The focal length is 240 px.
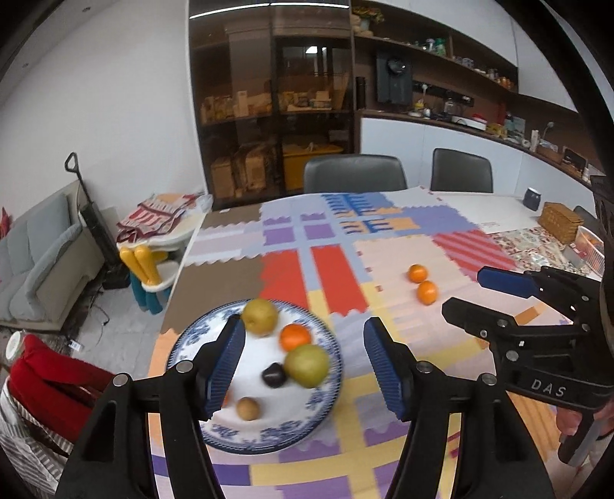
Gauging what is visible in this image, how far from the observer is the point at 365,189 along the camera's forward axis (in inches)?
28.25

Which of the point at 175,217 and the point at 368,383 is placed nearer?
the point at 368,383

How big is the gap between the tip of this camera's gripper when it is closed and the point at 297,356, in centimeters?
10.8

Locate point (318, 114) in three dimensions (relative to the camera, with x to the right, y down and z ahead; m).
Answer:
(0.082, -0.833, 1.160)

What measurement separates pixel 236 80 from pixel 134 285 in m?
1.304

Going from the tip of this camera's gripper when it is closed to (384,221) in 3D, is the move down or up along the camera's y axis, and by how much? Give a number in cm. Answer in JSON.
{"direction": "up", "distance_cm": 13.1}

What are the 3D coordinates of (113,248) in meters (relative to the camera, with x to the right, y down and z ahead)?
(-1.472, -0.095, 1.380)

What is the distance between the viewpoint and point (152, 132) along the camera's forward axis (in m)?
1.142

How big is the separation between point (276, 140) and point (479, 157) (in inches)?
40.46

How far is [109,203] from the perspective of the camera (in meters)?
1.320

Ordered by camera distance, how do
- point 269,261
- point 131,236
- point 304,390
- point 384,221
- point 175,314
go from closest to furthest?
1. point 304,390
2. point 175,314
3. point 269,261
4. point 384,221
5. point 131,236

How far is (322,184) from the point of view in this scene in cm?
69.6

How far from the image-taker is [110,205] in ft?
4.376

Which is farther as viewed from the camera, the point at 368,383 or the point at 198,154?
the point at 198,154

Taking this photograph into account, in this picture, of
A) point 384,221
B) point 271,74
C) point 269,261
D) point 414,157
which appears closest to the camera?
point 269,261

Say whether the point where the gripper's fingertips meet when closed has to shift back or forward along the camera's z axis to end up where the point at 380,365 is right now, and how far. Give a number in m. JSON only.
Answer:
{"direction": "back", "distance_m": 0.042}

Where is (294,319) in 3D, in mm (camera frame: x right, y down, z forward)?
(-13, 78, 310)

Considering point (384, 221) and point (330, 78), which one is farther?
point (330, 78)

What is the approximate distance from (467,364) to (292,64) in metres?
1.500

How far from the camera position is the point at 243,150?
1.210 m

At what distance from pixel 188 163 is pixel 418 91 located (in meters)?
1.676

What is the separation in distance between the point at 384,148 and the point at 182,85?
4.215 ft

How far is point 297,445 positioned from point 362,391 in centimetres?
9.4

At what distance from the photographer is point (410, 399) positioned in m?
0.063

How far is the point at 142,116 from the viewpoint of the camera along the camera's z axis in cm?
105.5

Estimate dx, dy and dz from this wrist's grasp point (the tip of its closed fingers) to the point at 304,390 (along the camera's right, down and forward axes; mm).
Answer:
(1, 106, 100)

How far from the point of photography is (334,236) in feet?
1.622
